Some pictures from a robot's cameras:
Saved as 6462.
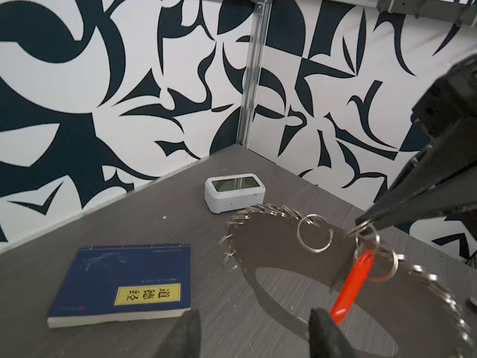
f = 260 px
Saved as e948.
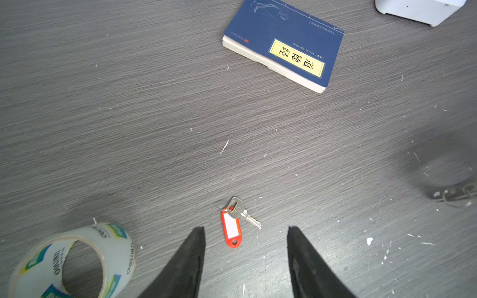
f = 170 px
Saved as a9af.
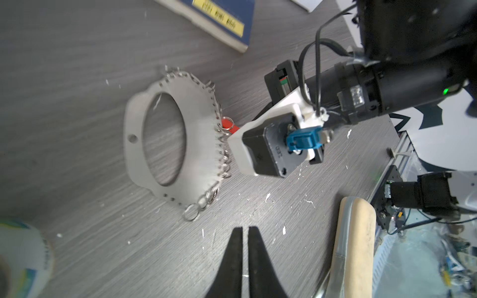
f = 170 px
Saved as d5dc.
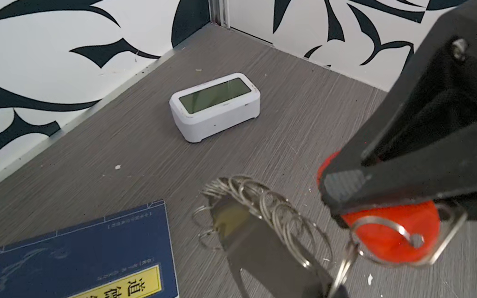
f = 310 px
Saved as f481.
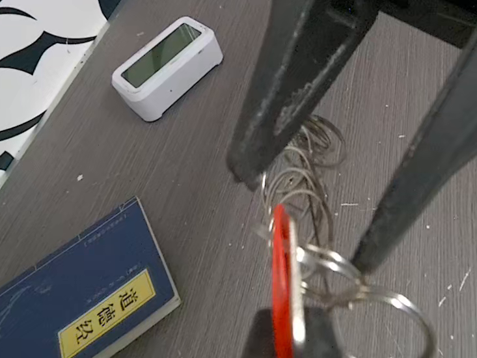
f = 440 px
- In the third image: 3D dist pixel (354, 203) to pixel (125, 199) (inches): 15.1
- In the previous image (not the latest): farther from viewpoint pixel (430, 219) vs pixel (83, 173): pixel (83, 173)
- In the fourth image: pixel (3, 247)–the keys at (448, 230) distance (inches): 19.2
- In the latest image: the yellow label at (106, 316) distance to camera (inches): 17.8
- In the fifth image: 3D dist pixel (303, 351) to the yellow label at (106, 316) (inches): 15.7
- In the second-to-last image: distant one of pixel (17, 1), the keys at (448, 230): pixel (17, 1)
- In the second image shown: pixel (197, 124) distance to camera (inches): 9.9
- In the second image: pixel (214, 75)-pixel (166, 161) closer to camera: pixel (166, 161)
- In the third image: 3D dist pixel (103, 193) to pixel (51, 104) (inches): 4.0
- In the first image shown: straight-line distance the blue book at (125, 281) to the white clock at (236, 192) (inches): 10.5
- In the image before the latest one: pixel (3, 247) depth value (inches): 17.5
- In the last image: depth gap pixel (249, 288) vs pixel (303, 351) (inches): 13.9
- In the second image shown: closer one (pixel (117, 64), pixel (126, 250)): pixel (126, 250)
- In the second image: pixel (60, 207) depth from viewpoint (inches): 8.4
